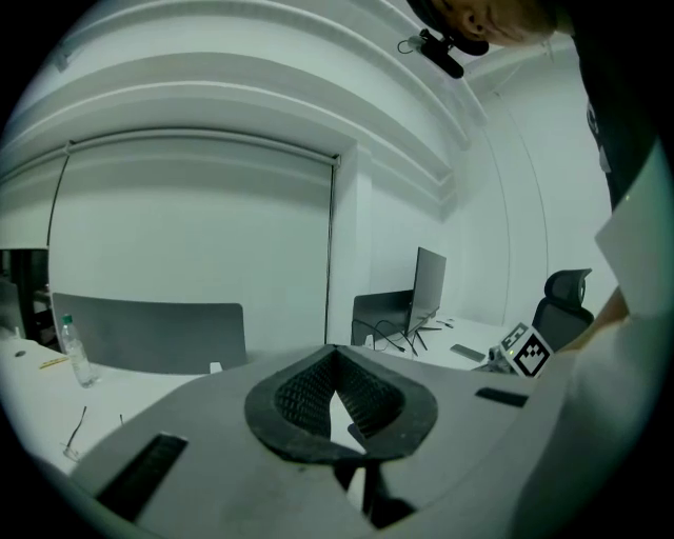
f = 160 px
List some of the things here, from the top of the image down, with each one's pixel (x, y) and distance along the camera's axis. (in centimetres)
1. black computer monitor: [430, 265], 68.9 cm
2. gray desk divider panel: [371, 308], 70.3 cm

